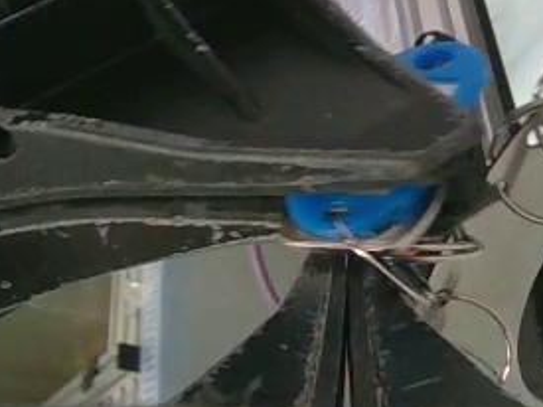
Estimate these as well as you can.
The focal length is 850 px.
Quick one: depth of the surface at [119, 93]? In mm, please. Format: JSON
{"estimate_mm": 160}
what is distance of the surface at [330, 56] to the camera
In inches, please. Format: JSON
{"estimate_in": 5.9}
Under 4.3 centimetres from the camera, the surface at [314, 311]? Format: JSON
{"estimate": false}
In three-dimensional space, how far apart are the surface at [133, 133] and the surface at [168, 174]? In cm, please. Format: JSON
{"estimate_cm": 0.9}
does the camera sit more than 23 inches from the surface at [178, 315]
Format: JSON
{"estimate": true}
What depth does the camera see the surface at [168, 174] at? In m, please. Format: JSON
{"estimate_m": 0.139}
